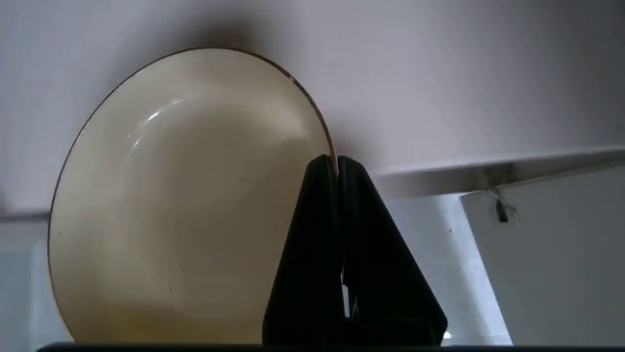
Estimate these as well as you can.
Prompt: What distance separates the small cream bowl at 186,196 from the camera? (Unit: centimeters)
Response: 17 cm or so.

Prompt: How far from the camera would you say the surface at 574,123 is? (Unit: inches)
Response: 8 in, roughly.

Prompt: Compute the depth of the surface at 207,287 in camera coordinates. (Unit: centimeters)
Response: Roughly 16 cm from the viewpoint.

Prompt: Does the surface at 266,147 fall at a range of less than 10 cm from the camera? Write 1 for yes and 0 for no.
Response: 0

